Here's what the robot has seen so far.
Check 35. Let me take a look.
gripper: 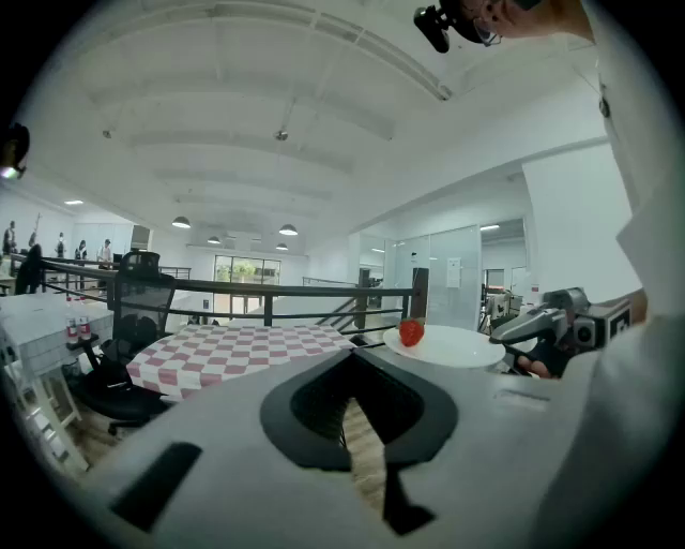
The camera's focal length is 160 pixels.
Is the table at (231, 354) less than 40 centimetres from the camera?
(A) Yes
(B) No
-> (B) No
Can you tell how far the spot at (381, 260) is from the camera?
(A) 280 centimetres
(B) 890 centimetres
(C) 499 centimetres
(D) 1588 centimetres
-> (C) 499 centimetres
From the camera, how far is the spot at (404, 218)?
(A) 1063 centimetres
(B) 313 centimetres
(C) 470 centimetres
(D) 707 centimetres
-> (C) 470 centimetres
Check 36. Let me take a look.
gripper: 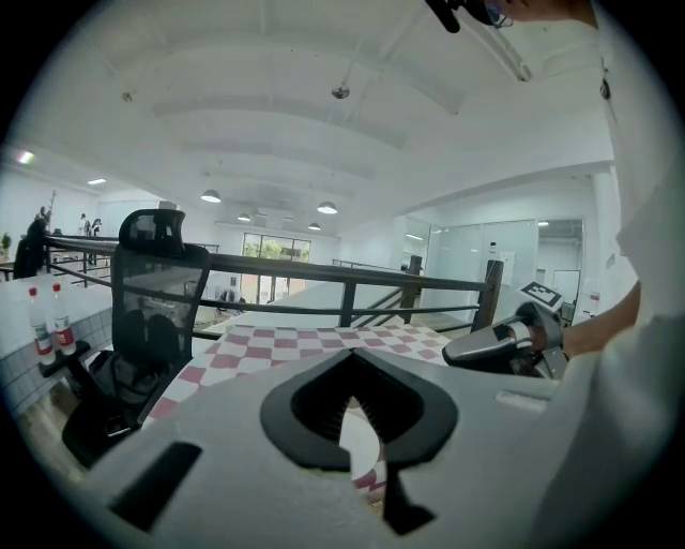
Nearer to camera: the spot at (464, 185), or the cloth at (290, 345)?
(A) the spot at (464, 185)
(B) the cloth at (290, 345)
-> (B) the cloth at (290, 345)
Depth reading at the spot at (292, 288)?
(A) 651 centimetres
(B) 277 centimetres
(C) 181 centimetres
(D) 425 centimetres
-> (A) 651 centimetres
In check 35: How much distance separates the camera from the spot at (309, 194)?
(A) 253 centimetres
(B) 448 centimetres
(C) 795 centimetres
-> (B) 448 centimetres
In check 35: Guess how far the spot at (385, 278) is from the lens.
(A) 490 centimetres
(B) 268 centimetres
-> (A) 490 centimetres
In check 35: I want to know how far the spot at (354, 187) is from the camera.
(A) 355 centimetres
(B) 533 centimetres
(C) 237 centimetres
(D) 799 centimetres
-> (A) 355 centimetres
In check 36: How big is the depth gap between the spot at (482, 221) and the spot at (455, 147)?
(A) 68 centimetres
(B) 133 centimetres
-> (B) 133 centimetres
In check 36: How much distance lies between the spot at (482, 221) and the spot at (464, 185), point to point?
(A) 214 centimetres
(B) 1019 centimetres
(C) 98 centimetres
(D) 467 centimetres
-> (A) 214 centimetres
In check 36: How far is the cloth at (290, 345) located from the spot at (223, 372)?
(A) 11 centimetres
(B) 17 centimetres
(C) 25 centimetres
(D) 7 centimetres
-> (C) 25 centimetres
